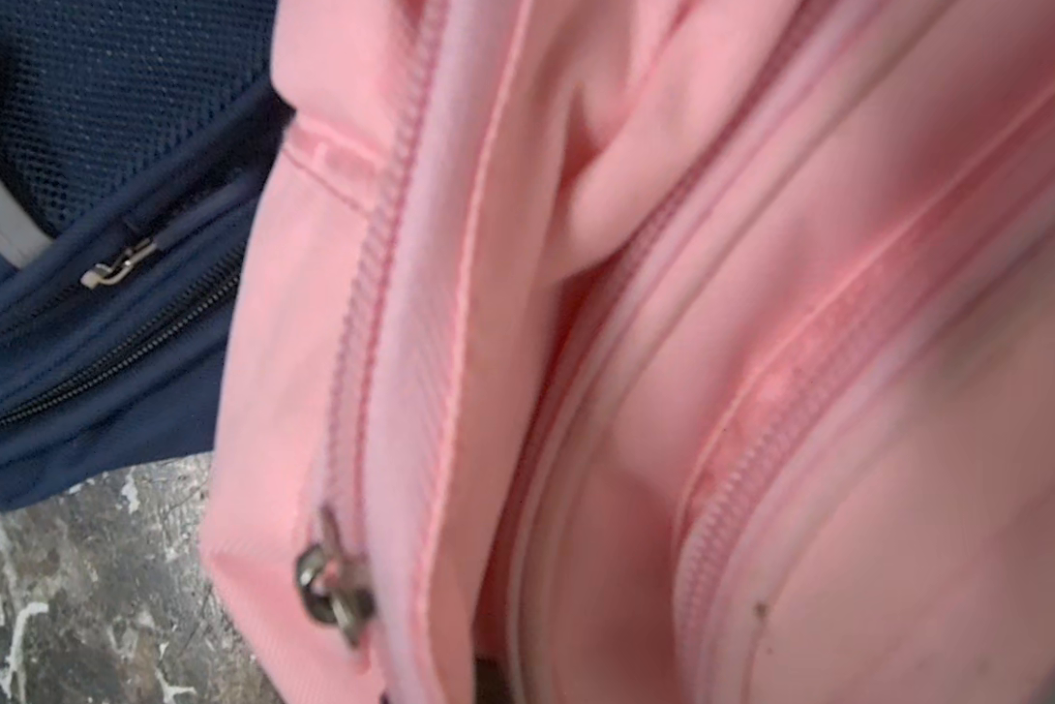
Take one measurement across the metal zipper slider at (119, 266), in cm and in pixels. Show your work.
Actual size ≈ 1.8 cm
Opposite edges: (83, 286), (156, 247)
Size in pixels = √((156 - 83)² + (286 - 247)²) = 83 px
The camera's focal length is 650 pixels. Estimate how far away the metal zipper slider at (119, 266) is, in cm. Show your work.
Distance from the camera = focal length × actual size / size in pixels = 650 × 1.8 / 83 = 14.1 cm
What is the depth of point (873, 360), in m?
0.07
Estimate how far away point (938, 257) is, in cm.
7.1
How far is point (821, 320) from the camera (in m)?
0.07
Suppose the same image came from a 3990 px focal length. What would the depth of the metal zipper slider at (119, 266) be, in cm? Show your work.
Distance from the camera = focal length × actual size / size in pixels = 3990 × 1.8 / 83 = 86.5 cm
